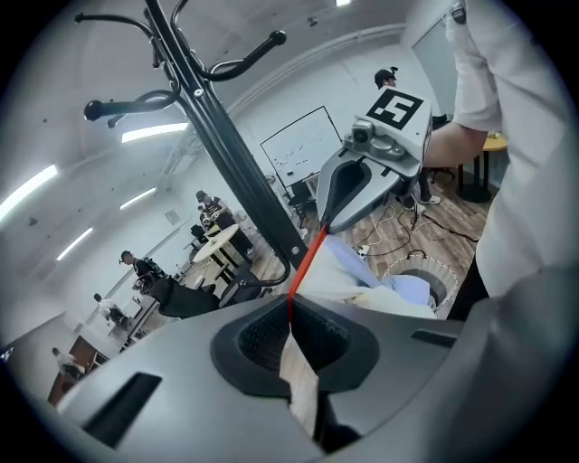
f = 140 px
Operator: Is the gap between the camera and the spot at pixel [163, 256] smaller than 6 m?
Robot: Yes
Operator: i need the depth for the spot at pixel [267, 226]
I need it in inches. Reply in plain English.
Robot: The spot at pixel [267, 226] sits 8 in from the camera.
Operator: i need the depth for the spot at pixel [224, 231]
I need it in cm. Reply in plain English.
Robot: The spot at pixel [224, 231] is at a depth of 250 cm.
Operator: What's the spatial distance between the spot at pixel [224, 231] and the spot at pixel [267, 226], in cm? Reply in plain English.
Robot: The vector from the spot at pixel [224, 231] to the spot at pixel [267, 226] has a length of 259 cm.
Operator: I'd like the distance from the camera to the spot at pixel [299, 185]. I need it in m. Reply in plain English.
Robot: The spot at pixel [299, 185] is at a depth of 3.01 m.
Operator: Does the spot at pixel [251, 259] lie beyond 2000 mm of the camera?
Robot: Yes
